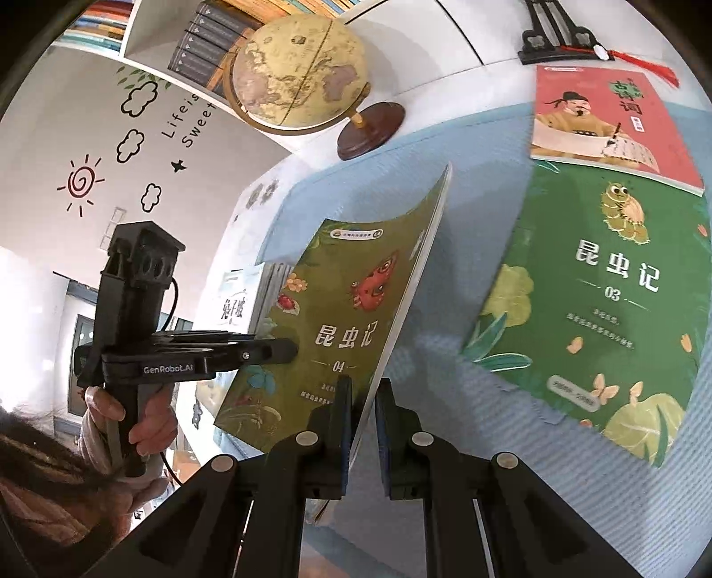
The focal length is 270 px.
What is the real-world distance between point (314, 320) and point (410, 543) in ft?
0.643

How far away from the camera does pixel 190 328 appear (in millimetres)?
1491

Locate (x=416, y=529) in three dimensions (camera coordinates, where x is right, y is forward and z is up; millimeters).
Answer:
(44, 156, -161)

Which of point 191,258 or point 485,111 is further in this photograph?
point 191,258

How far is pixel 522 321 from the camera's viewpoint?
159mm

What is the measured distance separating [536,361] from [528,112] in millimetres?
260

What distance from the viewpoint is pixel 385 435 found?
8.3 cm

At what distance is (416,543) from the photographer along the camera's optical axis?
151 mm

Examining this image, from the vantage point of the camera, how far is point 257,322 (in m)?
0.321

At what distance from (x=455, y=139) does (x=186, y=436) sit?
0.826 meters

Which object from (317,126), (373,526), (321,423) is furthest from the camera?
(317,126)

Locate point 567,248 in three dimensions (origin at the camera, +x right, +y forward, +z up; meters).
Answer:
(0.144, 0.146, 0.046)

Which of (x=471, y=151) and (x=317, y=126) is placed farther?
(x=317, y=126)

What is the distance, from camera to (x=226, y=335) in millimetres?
226

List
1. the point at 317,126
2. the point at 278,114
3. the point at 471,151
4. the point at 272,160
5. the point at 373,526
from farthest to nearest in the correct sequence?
the point at 272,160 → the point at 317,126 → the point at 278,114 → the point at 471,151 → the point at 373,526

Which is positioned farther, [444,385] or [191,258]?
[191,258]

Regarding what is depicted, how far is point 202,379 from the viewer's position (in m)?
0.143

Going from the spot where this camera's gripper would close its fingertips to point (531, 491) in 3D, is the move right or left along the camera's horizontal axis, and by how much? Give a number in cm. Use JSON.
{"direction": "right", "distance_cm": 4.4}

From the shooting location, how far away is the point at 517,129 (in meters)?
0.196

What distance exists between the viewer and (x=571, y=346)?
0.131 meters

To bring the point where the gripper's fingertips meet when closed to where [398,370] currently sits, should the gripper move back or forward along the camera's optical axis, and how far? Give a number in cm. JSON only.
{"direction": "forward", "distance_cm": 8.7}

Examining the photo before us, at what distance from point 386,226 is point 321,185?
0.766 ft

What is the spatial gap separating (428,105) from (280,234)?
1.047ft

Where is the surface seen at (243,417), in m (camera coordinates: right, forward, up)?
(-0.088, 0.186, -0.078)

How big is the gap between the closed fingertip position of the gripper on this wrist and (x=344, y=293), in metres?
0.100

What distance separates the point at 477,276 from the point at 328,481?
179mm

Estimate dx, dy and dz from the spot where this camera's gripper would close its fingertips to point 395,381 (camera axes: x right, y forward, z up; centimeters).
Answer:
(2.9, 8.6, -1.7)
